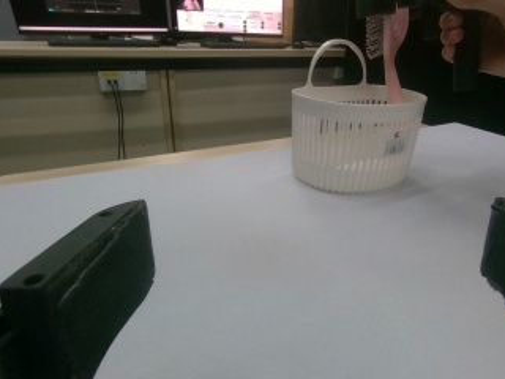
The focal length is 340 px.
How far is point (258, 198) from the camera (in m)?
0.369
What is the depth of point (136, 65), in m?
1.300
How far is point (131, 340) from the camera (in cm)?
19.8
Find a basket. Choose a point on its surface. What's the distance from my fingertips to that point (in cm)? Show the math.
Where the fingertips would meet: pixel (313, 209), depth ≈ 11.2 cm
Basket: pixel (352, 130), depth ≈ 34.9 cm
Forward = object depth - fingertip depth = 34.9 - 11.2 = 23.7 cm
Right of the fingertips ≈ 6.2 cm
Down from the fingertips ≈ -6.6 cm
Straight-line distance = √(forward² + right² + down²) = √(23.7² + 6.2² + (-6.6)²) = 25.4 cm
